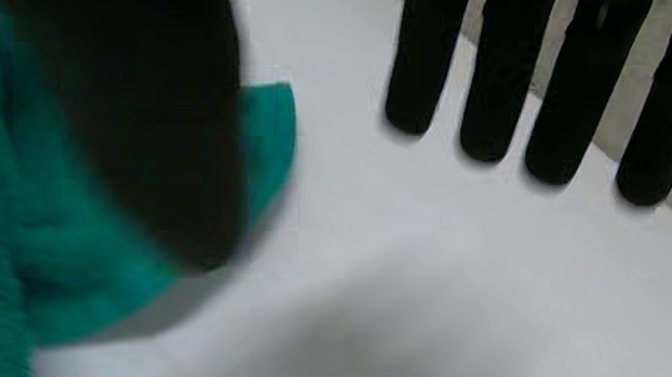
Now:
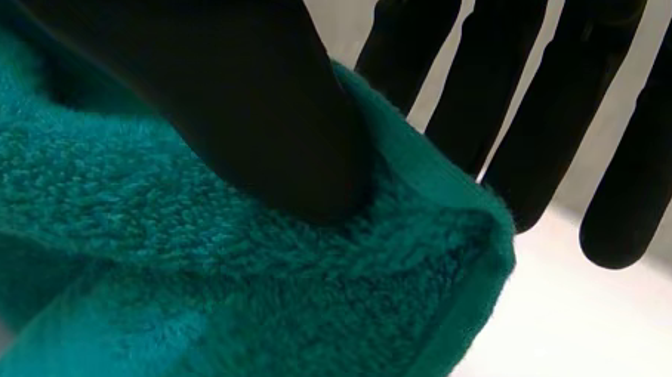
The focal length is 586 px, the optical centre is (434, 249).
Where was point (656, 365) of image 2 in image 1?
[589, 279]
